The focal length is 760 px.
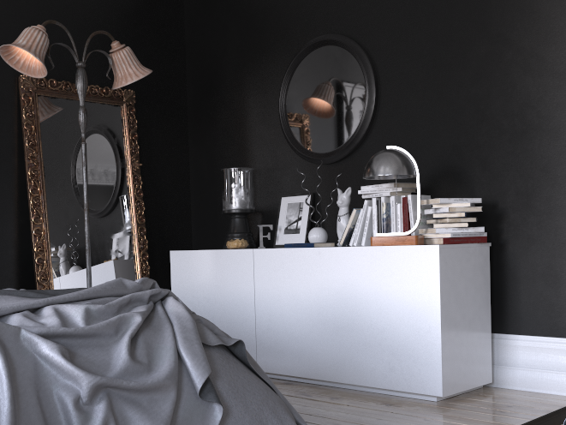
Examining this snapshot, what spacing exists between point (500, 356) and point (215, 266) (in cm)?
207

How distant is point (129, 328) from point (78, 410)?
433 millimetres

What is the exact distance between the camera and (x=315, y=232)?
5.17m

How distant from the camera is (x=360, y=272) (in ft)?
14.8

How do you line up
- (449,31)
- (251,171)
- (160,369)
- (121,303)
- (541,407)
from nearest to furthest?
(160,369)
(121,303)
(541,407)
(449,31)
(251,171)

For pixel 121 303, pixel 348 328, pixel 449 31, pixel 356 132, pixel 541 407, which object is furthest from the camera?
pixel 356 132

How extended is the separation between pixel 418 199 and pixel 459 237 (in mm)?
325

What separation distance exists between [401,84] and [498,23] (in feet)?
2.48

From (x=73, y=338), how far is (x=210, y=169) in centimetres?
378

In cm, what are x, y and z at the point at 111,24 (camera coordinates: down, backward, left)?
(-149, -619, 137)

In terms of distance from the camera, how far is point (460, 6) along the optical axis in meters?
4.84

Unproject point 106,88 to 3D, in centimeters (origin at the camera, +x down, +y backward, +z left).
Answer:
(-97, -607, 139)

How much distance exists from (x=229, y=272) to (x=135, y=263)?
106cm

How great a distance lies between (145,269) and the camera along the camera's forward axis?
6078 millimetres

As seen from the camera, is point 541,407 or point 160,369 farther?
point 541,407

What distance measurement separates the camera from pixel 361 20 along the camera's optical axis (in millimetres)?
5379

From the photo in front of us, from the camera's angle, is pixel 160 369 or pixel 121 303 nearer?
pixel 160 369

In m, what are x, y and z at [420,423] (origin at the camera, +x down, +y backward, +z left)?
(1.05, -3.72, -0.69)

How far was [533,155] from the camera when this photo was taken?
4478mm

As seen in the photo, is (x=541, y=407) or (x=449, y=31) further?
(x=449, y=31)

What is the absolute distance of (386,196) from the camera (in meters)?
4.83

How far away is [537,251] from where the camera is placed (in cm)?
445

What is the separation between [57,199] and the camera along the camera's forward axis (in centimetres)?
564
